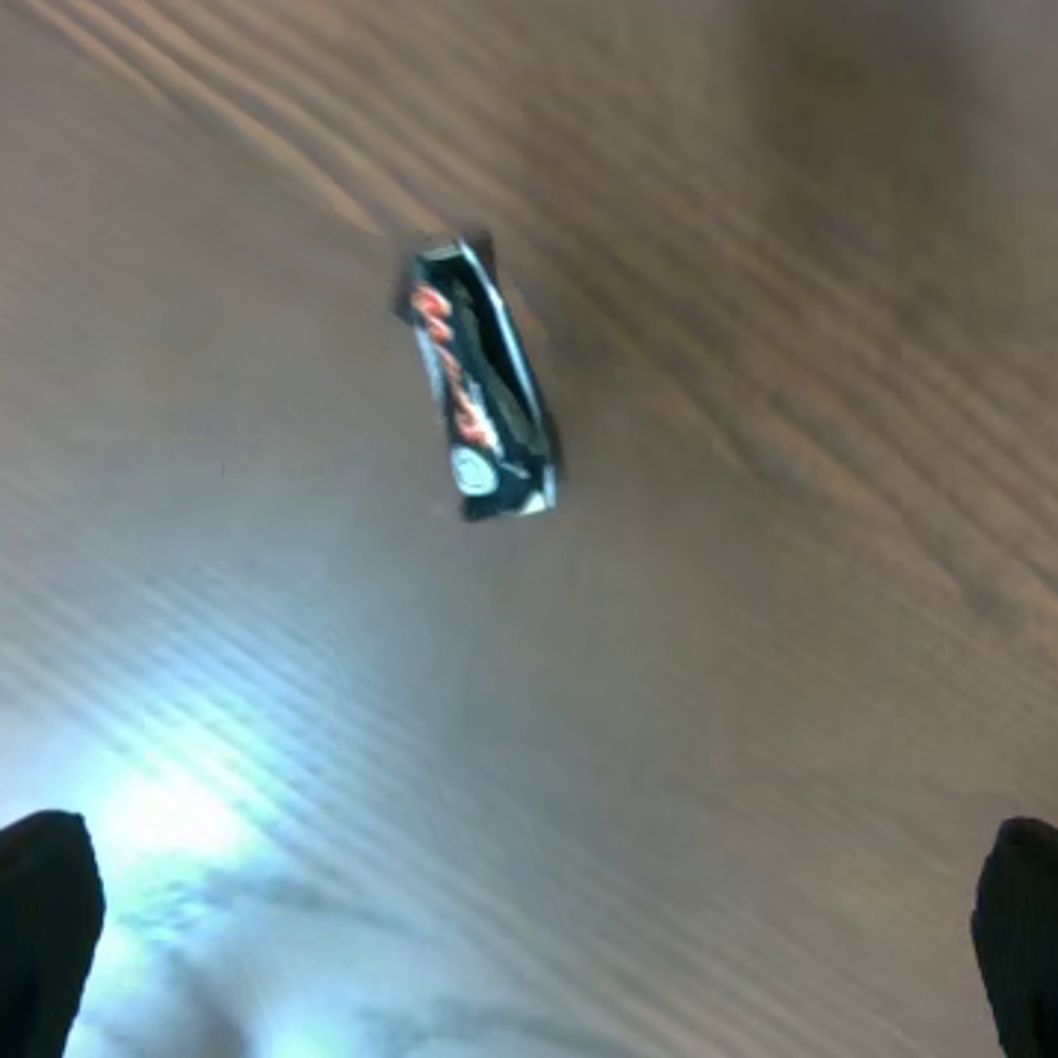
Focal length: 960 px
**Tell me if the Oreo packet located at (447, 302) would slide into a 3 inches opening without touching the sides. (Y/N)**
Y

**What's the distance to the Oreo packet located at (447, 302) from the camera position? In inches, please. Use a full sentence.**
The image puts the Oreo packet located at (447, 302) at a depth of 10.6 inches.

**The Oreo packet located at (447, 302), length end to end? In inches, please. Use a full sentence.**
Taking its longest dimension, the Oreo packet located at (447, 302) measures about 3.2 inches.

